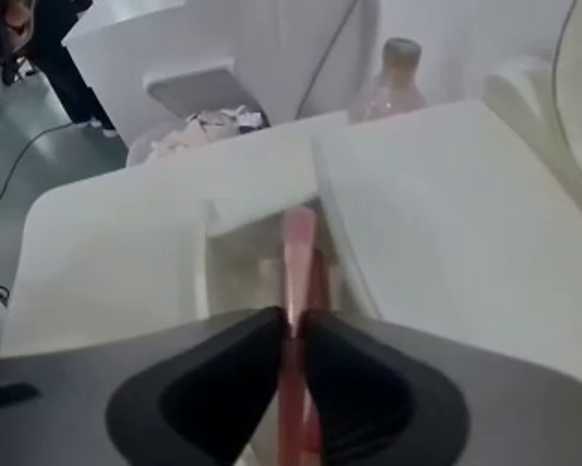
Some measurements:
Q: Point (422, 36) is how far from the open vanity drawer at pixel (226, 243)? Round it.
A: 10 inches
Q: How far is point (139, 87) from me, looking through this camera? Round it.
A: 27 inches
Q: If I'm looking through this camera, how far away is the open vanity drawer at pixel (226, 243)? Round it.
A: 6 inches
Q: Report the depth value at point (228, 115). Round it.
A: 27 inches
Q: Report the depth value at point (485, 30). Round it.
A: 6 inches
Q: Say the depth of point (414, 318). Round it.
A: 4 inches
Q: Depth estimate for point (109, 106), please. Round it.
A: 28 inches
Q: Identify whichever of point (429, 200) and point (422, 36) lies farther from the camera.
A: point (422, 36)
